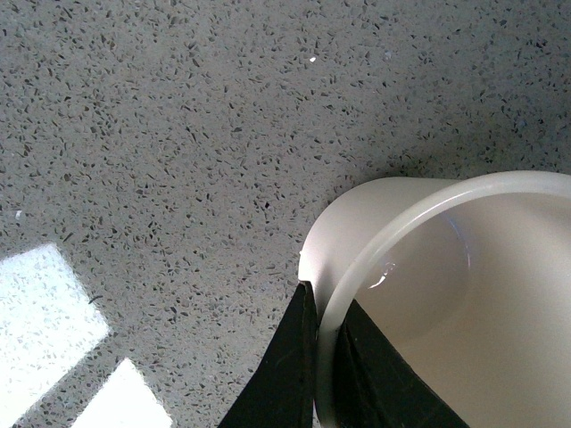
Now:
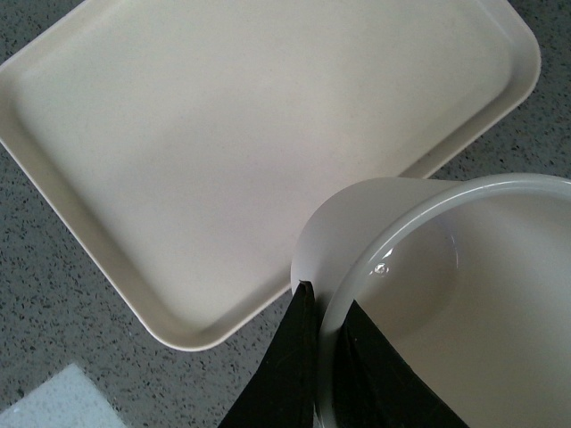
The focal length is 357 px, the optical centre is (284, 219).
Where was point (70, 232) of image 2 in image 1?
out of view
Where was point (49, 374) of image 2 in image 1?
out of view
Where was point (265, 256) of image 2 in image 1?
out of view
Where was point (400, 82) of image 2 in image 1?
out of view
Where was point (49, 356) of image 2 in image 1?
out of view
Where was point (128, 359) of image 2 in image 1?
out of view
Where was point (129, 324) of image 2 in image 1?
out of view
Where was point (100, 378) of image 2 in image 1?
out of view
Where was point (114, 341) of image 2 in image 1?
out of view
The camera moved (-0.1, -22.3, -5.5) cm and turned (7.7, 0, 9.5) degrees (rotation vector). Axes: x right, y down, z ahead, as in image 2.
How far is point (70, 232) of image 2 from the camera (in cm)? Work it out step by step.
Match in image 1: out of view, so can't triangulate
Depth by eye ≈ 22.4 cm
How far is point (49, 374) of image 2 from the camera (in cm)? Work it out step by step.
Match in image 1: out of view, so can't triangulate
Depth by eye ≈ 21.9 cm
